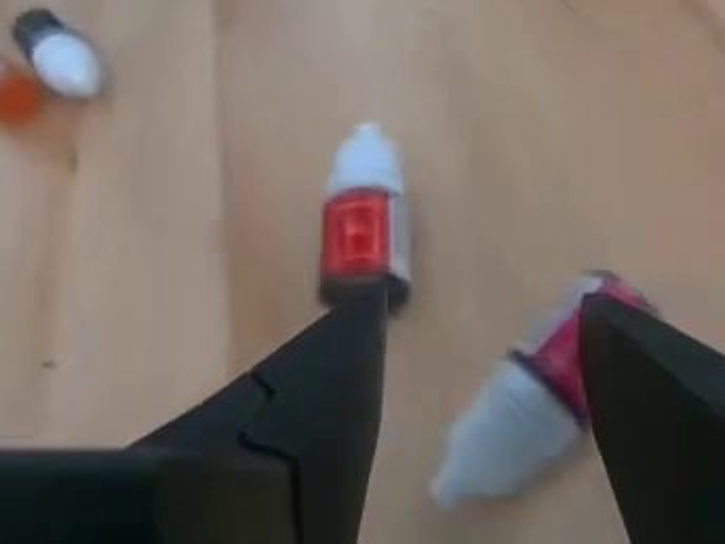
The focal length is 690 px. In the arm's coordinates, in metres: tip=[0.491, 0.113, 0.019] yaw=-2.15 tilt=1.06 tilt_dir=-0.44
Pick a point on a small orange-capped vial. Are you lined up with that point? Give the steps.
Small orange-capped vial: at (5, 85)
Spot straight below the gripper: (515, 359)
Gap right in the image ≈ -0.158 m
Gap up in the image ≈ 0.113 m
Image right, in the arm's axes = (cos(yaw), sin(yaw)) = (cos(-2.15), sin(-2.15)) = (-0.547, -0.837)
Image up, in the arm's axes = (-sin(yaw), cos(yaw)) = (0.837, -0.547)
Move = gap right × image right + gap up × image up = -0.158 × (-0.547, -0.837) + 0.113 × (0.837, -0.547) = (0.181, 0.070) m
Target = tip + move = (0.491, 0.113) + (0.181, 0.070) = (0.672, 0.183) m
Distance to move = √(0.181² + 0.070²) = 0.194 m
Lined up (within 0.02 m)? 0.194 ≥ 0.02, so no
